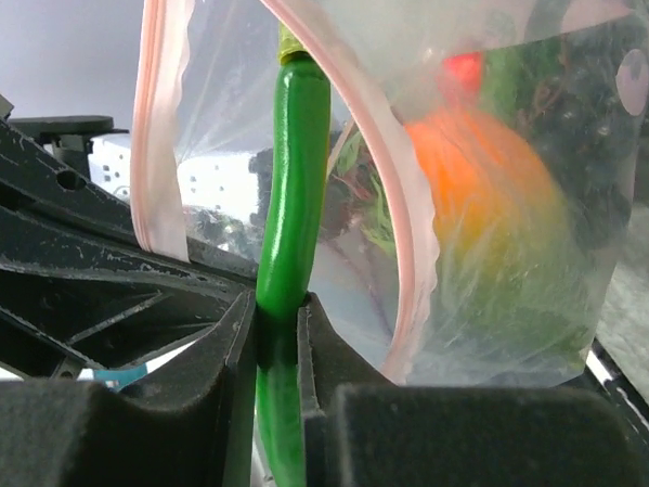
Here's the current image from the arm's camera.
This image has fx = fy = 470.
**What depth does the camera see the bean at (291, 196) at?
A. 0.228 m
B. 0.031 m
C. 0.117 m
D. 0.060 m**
C. 0.117 m

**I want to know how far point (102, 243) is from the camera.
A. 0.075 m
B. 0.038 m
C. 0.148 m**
C. 0.148 m

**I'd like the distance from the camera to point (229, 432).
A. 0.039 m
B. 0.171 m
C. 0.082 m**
C. 0.082 m

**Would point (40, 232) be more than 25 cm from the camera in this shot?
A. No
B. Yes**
A. No

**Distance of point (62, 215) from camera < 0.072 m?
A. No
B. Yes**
A. No

